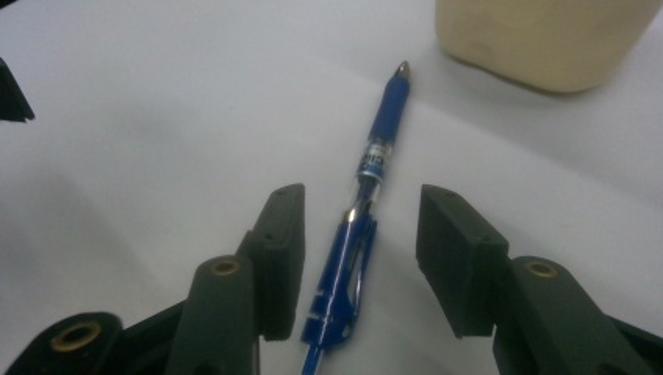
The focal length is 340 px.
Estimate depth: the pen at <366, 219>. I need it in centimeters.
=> 12.7
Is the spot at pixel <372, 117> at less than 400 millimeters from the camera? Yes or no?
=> Yes.
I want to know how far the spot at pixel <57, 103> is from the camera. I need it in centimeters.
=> 20.9
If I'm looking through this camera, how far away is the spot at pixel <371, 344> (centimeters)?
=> 11.3
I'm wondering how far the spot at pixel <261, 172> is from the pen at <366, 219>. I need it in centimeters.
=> 5.8
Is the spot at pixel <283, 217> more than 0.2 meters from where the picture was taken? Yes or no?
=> No.
